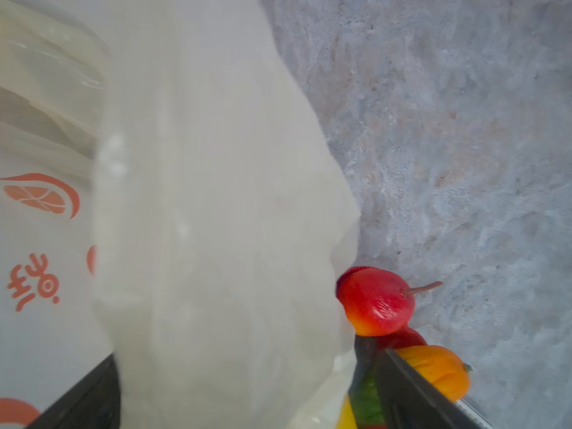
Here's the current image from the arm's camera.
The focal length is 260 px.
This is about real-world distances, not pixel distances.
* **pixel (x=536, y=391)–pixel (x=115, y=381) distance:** 522 mm
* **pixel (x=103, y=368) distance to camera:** 73 mm
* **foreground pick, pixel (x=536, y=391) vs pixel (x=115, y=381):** Pixel (x=115, y=381)
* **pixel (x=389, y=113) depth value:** 272 mm
